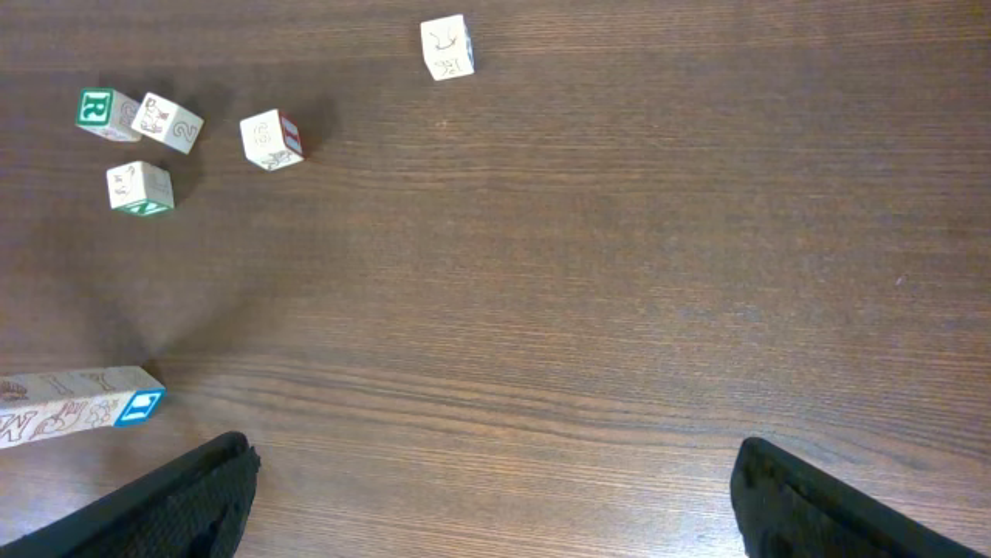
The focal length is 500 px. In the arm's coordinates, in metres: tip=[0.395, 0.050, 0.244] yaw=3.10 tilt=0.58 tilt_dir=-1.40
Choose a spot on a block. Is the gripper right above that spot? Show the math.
Block: at (56, 403)
Spot straight below the gripper: (541, 378)
Offset right in the image: about -0.289 m
Offset up in the image: about -0.016 m
Image right, in the arm's axes = (cos(yaw), sin(yaw)) = (cos(3.10), sin(3.10)) = (-0.999, 0.042)
Image up, in the arm's axes = (-sin(yaw), cos(yaw)) = (-0.042, -0.999)
Move = offset right * image right + offset up * image up = -0.289 * (-0.999, 0.042) + (-0.016) * (-0.042, -0.999) = (0.289, 0.004) m
Goal = tip + move = (0.395, 0.050) + (0.289, 0.004) = (0.684, 0.054) m
Distance to move = sqrt(0.289^2 + 0.004^2) = 0.289 m
Lined up (within 0.02 m)? 0.289 >= 0.02, so no
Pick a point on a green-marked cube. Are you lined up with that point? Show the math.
Green-marked cube: at (140, 183)
Spot straight below the gripper: (541, 378)
Offset right in the image: about -0.295 m
Offset up in the image: about 0.139 m
Image right, in the arm's axes = (cos(yaw), sin(yaw)) = (cos(3.10), sin(3.10)) = (-0.999, 0.042)
Image up, in the arm's axes = (-sin(yaw), cos(yaw)) = (-0.042, -0.999)
Move = offset right * image right + offset up * image up = -0.295 * (-0.999, 0.042) + 0.139 * (-0.042, -0.999) = (0.289, -0.151) m
Goal = tip + move = (0.395, 0.050) + (0.289, -0.151) = (0.684, -0.101) m
Distance to move = sqrt(0.289^2 + (-0.151)^2) = 0.326 m
Lined up (within 0.02 m)? 0.326 >= 0.02, so no
